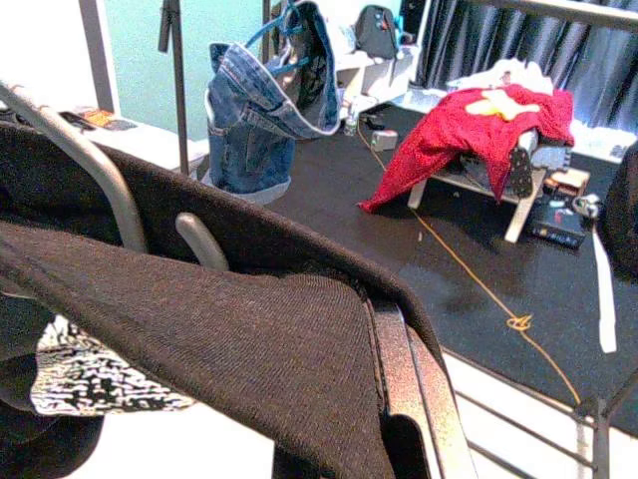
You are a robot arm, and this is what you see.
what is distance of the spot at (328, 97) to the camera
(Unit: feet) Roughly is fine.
2 ft.
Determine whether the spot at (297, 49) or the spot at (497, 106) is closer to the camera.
The spot at (297, 49).
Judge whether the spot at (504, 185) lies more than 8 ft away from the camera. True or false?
False.
